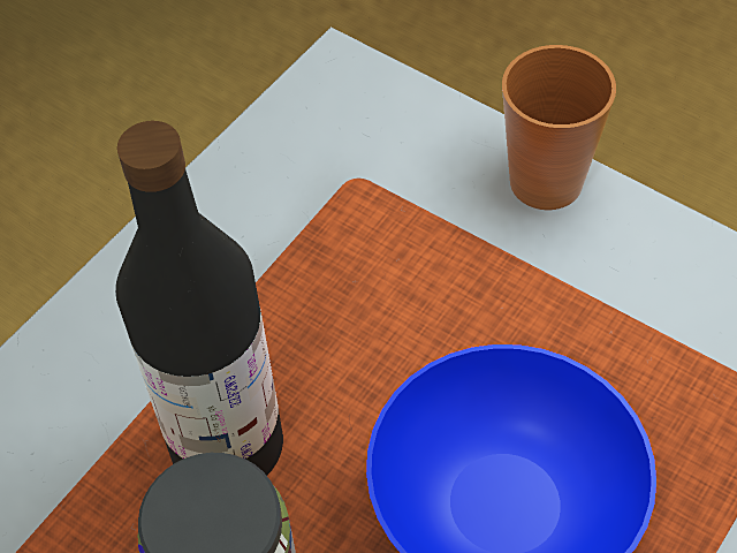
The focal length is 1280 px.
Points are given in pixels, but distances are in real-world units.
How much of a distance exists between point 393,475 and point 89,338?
248 mm

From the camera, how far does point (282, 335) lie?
89.4 centimetres

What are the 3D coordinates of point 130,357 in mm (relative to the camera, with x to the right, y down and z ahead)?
(-166, 57, 889)

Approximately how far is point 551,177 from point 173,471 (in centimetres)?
36.7

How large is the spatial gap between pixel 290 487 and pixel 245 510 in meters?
0.15

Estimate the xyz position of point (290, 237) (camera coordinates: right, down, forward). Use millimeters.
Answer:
(-57, -28, 944)

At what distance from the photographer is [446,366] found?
0.82 metres

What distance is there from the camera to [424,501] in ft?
2.66

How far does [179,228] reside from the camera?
0.63 meters

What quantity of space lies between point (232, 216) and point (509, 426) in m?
0.27

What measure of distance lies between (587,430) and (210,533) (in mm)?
270

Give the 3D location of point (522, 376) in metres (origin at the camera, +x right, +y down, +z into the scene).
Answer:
(0.099, 0.064, 0.830)

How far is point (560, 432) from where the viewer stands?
0.83 meters

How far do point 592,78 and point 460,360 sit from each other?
233mm

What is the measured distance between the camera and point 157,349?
685 millimetres

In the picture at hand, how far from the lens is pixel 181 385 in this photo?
71.2 cm

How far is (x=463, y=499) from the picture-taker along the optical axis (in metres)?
0.81

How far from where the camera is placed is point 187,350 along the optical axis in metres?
0.68
